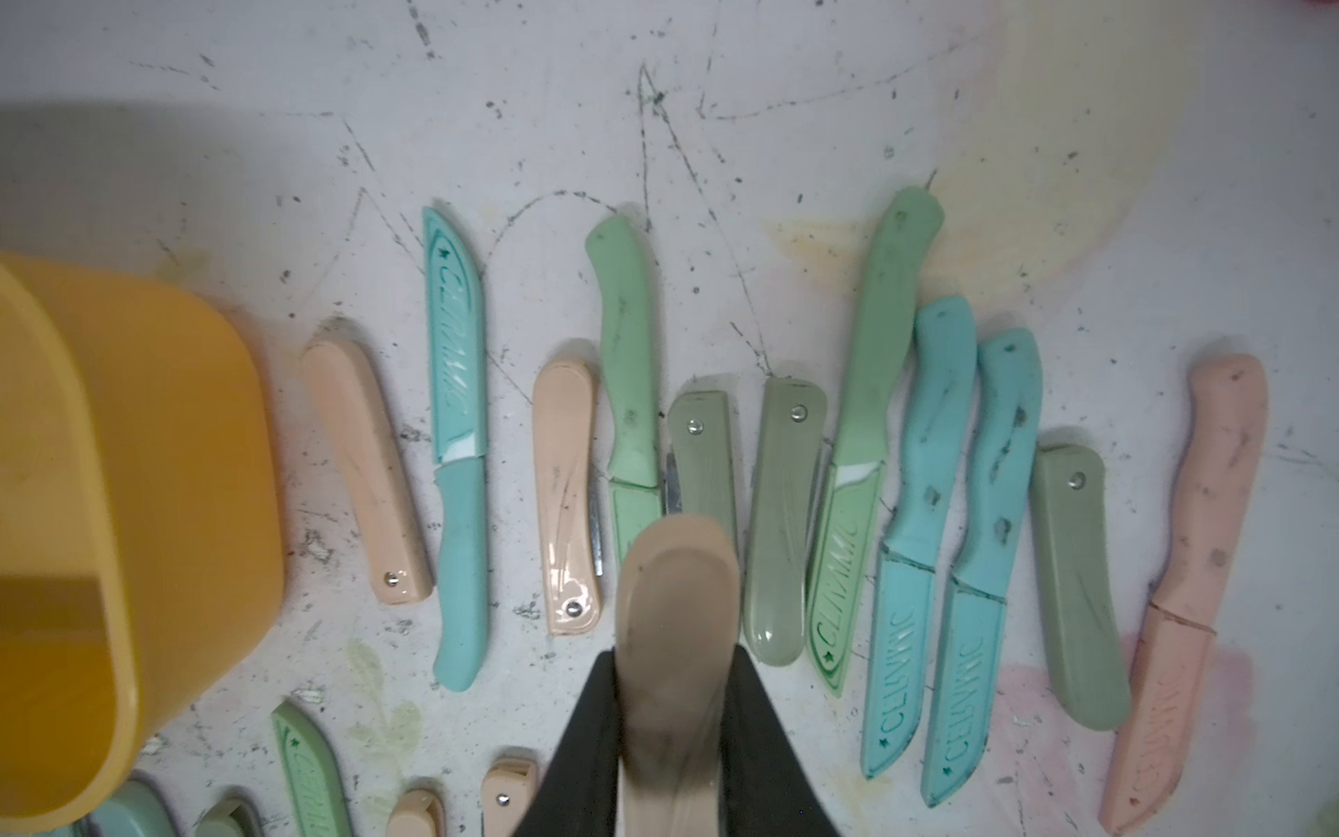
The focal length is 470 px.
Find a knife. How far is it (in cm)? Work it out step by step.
Pixel: (1011, 364)
Opposite edges: (952, 792), (1017, 329)
Size in the image = √((1017 − 952)² + (792 − 329)²) = 468 px
Actual size ≈ 16.5 cm
Distance = focal length × actual size ÷ size in the image = 470 × 16.5 ÷ 468 = 16.6 cm
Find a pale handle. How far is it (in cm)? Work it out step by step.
Pixel: (337, 370)
Opposite edges: (343, 479), (399, 460)
Size in the image = √((399 − 343)² + (479 − 460)²) = 59 px
Actual size ≈ 2.1 cm
Distance = focal length × actual size ÷ size in the image = 470 × 2.1 ÷ 59 = 16.7 cm
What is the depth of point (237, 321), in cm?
18.1
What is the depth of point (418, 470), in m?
0.18
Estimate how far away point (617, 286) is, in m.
0.16
